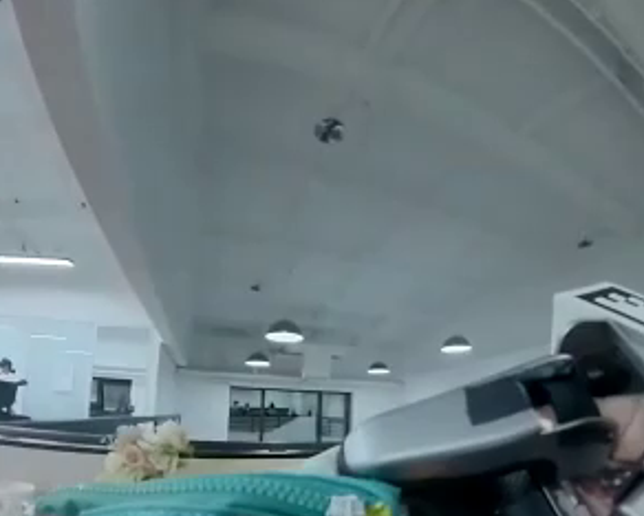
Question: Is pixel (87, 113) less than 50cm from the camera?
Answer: No.

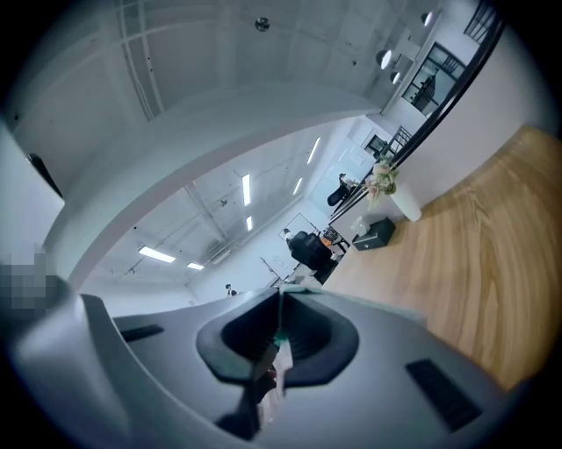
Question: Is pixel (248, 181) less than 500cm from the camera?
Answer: Yes.

